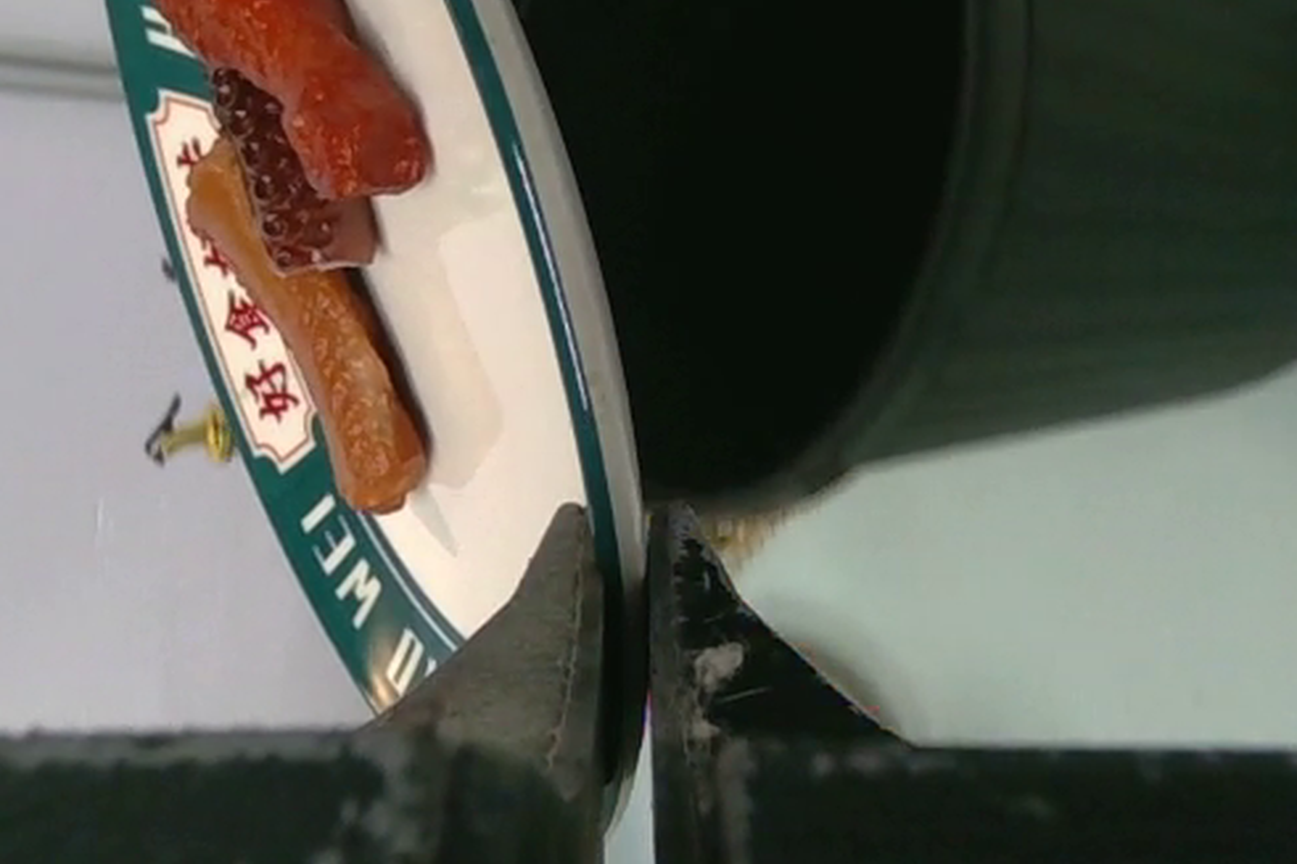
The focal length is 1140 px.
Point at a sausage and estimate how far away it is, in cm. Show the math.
Pixel: (318, 307)
Opposite edges: (214, 149), (408, 494)
Span in the image = sqrt((408 - 214)**2 + (494 - 149)**2) = 396 px
True span ~ 7.4 cm
Depth = focal length * true span / span in the image = 1140 * 7.4 / 396 = 21.3 cm
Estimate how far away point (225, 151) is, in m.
0.210
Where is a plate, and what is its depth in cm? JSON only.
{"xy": [482, 276], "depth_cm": 16.6}
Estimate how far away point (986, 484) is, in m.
0.569
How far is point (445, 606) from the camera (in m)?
0.220
